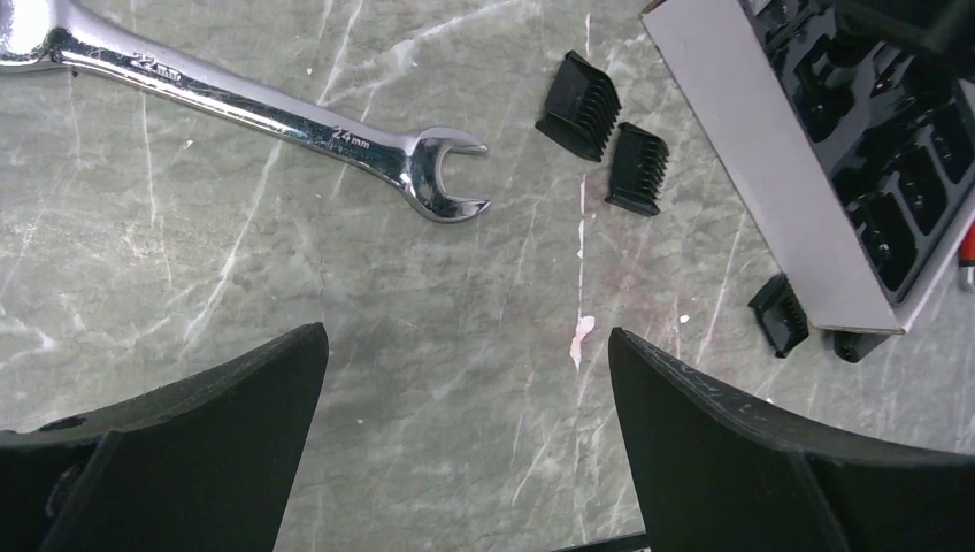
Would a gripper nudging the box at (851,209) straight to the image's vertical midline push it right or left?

left

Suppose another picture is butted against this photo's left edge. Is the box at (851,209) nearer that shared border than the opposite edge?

no

